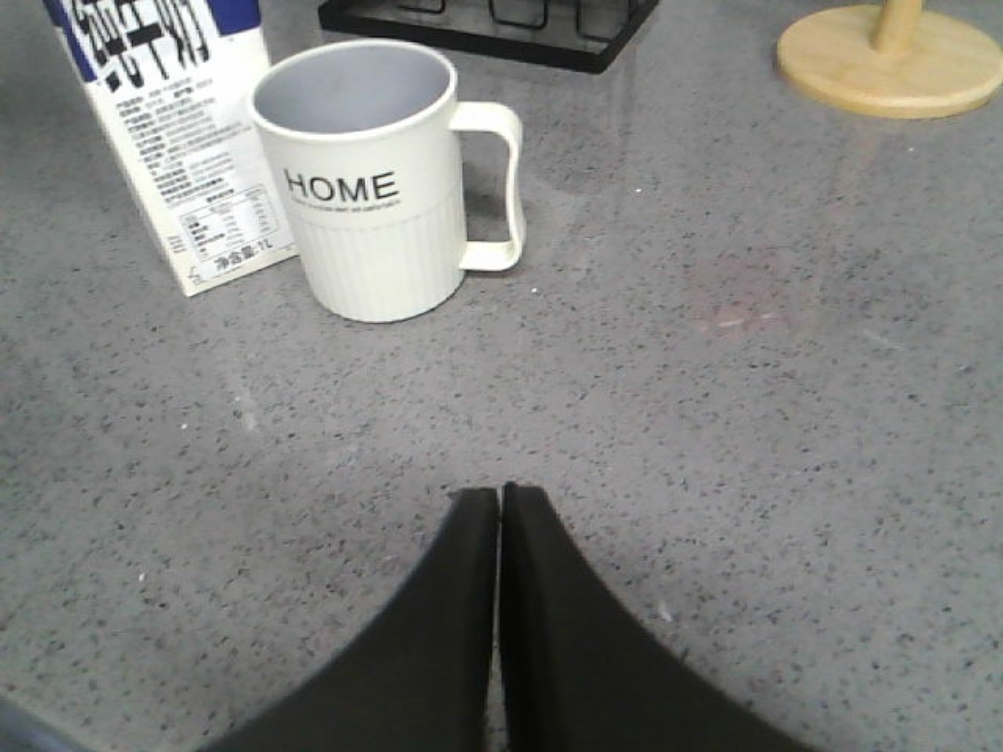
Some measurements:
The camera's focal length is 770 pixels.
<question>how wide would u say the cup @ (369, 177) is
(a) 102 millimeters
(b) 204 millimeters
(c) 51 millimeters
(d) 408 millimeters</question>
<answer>a</answer>
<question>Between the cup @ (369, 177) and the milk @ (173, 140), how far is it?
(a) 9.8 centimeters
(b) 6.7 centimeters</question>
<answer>a</answer>
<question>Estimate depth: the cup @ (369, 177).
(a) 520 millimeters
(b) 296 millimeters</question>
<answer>b</answer>
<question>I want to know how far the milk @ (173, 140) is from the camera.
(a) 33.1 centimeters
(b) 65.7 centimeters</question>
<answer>a</answer>
